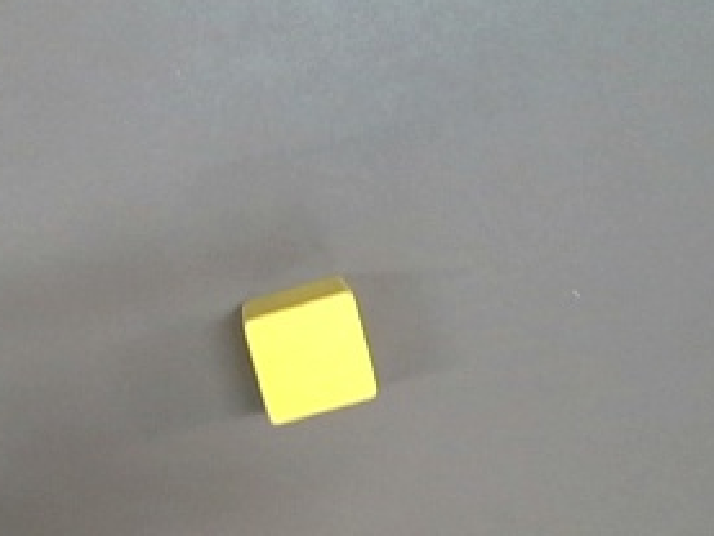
- Would a 100 millimetres slot accommodate the yellow cube near (x=308, y=349) widthwise? (yes/no)
- Yes
- Quick one: depth of the yellow cube near (x=308, y=349)? Roughly is fine.
- 456 millimetres
